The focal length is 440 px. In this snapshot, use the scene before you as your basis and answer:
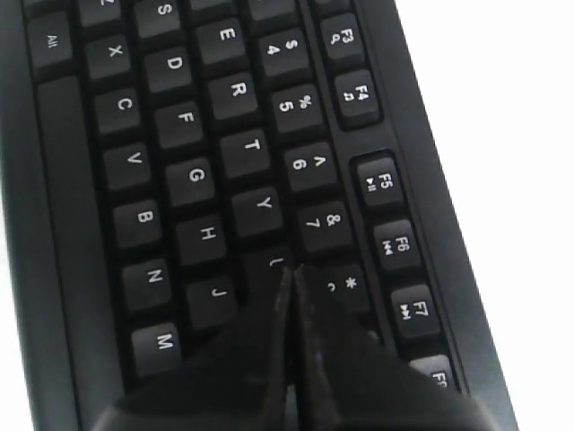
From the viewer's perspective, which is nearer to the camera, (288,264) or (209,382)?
(209,382)

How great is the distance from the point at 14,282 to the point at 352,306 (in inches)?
4.37

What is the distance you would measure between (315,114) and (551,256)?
90 millimetres

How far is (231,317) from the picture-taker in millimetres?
130

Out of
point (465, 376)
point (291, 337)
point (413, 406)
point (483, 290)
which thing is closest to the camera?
point (413, 406)

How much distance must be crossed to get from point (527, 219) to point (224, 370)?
0.399ft

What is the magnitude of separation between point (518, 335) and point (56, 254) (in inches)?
5.89

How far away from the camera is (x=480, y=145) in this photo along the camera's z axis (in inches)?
5.99

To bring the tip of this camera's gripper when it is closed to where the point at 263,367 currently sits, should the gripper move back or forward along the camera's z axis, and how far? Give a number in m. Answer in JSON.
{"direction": "back", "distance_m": 0.053}

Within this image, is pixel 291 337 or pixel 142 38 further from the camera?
pixel 142 38

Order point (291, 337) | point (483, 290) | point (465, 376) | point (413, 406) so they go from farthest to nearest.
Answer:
point (483, 290), point (465, 376), point (291, 337), point (413, 406)

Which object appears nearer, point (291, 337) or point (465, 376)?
point (291, 337)

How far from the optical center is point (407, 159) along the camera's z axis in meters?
0.133

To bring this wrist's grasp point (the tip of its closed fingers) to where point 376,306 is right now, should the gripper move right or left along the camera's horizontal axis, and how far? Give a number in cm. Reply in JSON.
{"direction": "right", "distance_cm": 2.4}

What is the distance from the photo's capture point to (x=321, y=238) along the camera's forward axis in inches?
5.11

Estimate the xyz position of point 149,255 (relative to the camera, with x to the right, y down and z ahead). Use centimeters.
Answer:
(-4.2, 1.8, 13.7)

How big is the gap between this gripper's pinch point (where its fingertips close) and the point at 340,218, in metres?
0.032

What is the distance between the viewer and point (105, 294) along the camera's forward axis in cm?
13.6

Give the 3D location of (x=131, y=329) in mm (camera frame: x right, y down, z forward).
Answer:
(-47, 40, 134)

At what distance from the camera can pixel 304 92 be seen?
137 mm

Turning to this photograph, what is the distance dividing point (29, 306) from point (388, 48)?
0.463 feet

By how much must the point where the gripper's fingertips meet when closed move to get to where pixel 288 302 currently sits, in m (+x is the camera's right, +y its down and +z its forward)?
(-0.001, -0.011, -0.025)

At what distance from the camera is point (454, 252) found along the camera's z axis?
5.05 inches

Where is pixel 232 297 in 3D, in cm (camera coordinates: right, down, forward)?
(-1.6, 3.0, 13.1)

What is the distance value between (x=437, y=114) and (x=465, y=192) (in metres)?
0.029

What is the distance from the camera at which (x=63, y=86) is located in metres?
0.148

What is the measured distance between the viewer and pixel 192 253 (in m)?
0.134
